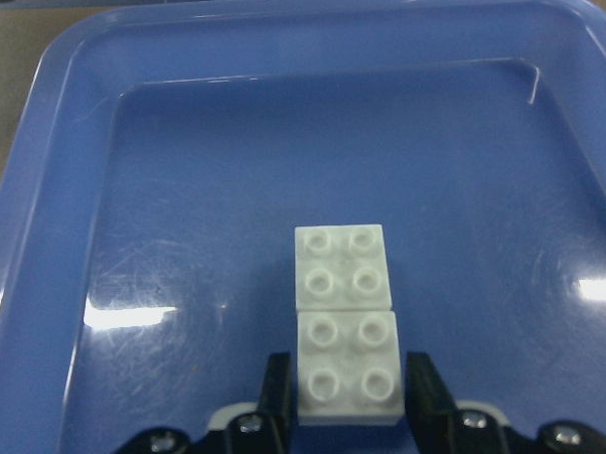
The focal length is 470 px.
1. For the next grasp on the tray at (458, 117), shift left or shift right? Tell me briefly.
Relative to my fingers, the tray at (458, 117) is on my right.
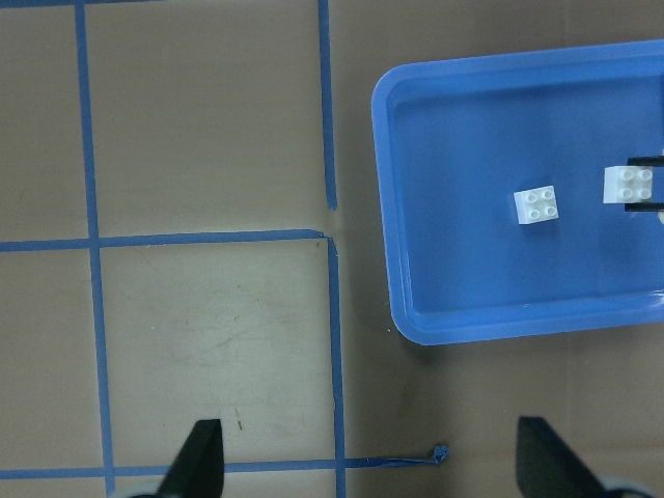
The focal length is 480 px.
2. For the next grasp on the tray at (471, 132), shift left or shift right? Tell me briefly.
Relative to my fingers, the tray at (471, 132) is on my right.
